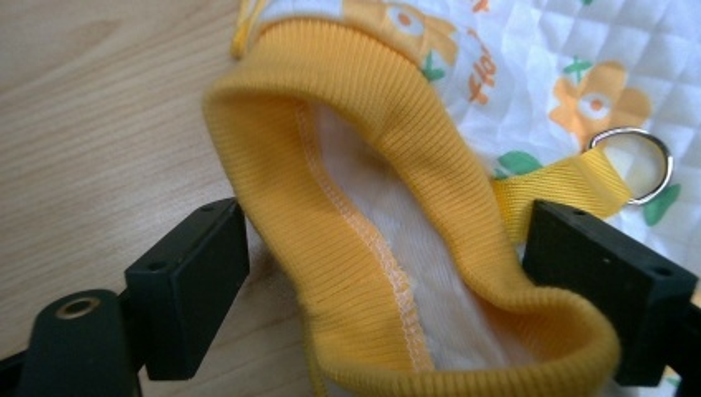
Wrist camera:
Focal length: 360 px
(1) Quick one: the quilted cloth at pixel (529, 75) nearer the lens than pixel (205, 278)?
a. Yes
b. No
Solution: b
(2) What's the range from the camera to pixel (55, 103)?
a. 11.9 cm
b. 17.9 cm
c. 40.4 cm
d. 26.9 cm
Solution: a
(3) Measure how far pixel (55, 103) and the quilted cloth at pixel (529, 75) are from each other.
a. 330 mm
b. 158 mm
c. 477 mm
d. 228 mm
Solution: b
